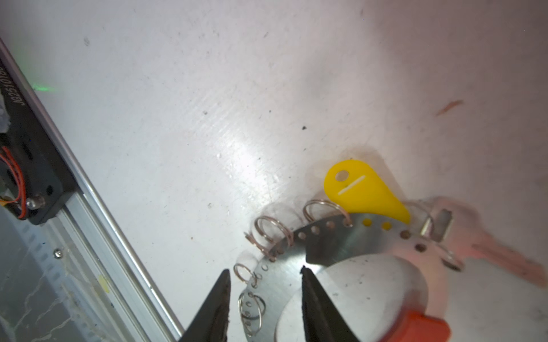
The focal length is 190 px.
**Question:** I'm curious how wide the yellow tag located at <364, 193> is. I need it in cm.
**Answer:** Looks like 1.8 cm.

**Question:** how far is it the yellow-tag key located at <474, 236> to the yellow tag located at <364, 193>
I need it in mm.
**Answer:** Around 52 mm, point to point.

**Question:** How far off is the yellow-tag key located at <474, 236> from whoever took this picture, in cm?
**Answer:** Estimated at 8.7 cm.

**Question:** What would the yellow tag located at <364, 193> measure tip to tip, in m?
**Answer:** It measures roughly 0.045 m.

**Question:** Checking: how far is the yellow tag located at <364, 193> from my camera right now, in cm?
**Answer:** The camera is 8.8 cm from the yellow tag located at <364, 193>.

